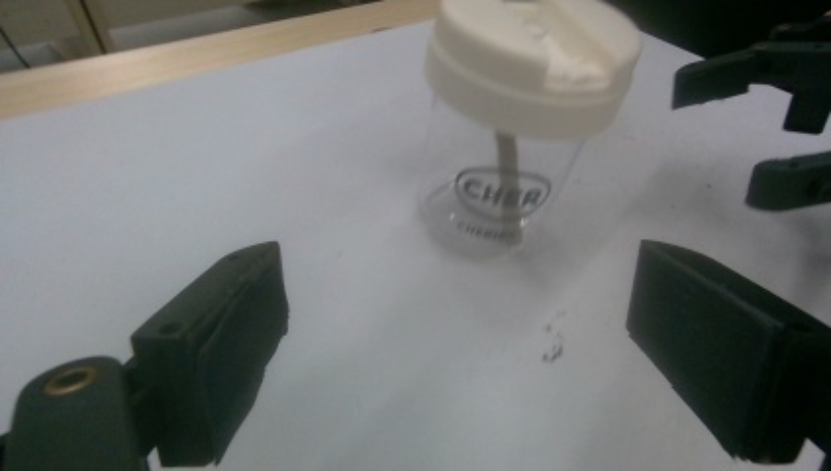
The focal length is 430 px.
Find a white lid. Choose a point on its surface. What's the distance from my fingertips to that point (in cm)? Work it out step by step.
Where the fingertips would meet: pixel (451, 264), depth ~ 11.4 cm
White lid: pixel (532, 59), depth ~ 13.9 cm
Ahead = object depth - fingertip depth = 13.9 - 11.4 = 2.5 cm
Right of the fingertips ~ 2.9 cm
Down from the fingertips ~ -6.5 cm
Total distance = sqrt(ahead**2 + right**2 + down**2) = sqrt(2.5**2 + 2.9**2 + (-6.5)**2) = 7.5 cm
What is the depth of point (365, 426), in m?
0.166
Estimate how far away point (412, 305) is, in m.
0.205
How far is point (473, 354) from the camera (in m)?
0.192
